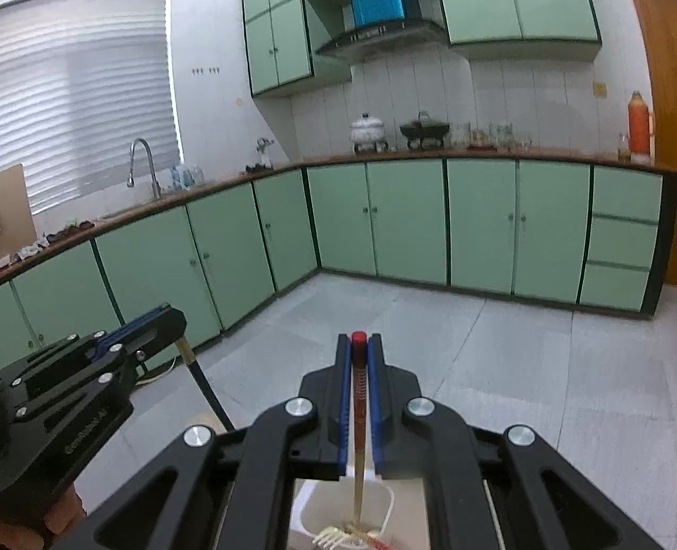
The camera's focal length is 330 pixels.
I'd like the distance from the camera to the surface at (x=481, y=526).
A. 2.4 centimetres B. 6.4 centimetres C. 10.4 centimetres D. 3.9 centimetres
D
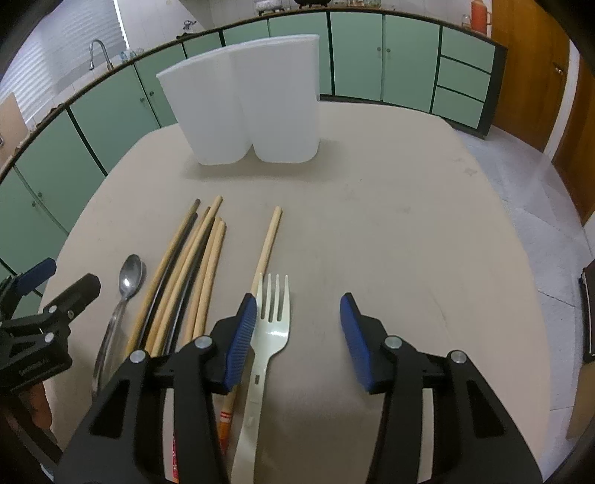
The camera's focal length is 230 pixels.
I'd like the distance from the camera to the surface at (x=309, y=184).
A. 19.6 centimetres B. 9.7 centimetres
A
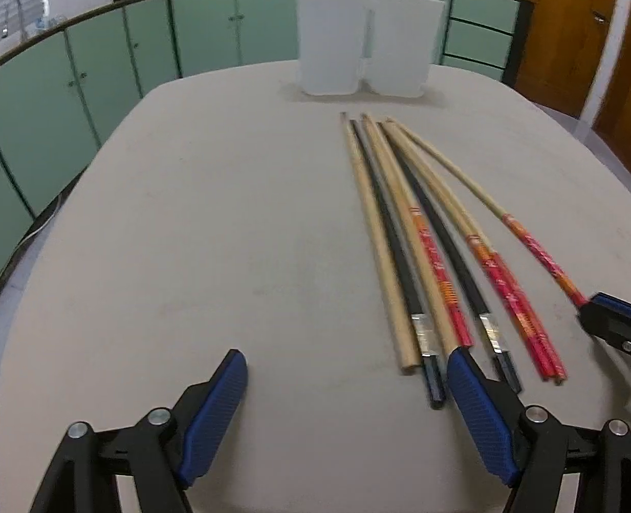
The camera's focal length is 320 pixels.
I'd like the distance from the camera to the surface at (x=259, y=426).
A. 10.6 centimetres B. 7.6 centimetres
A
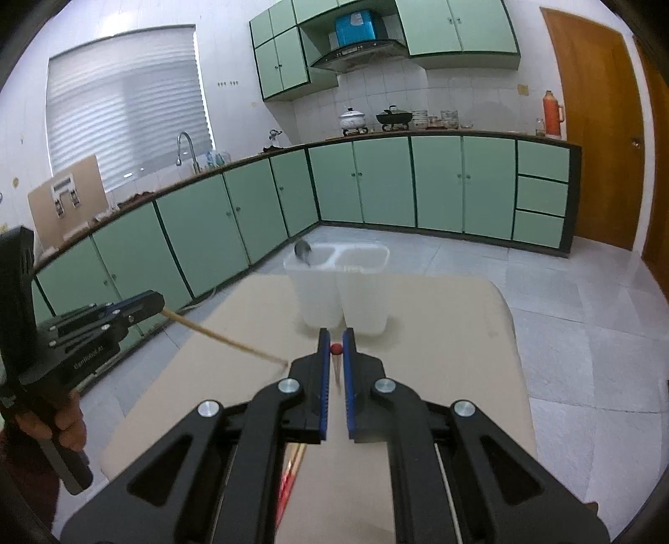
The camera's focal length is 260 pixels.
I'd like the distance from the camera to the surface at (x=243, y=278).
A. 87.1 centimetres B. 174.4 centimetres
B
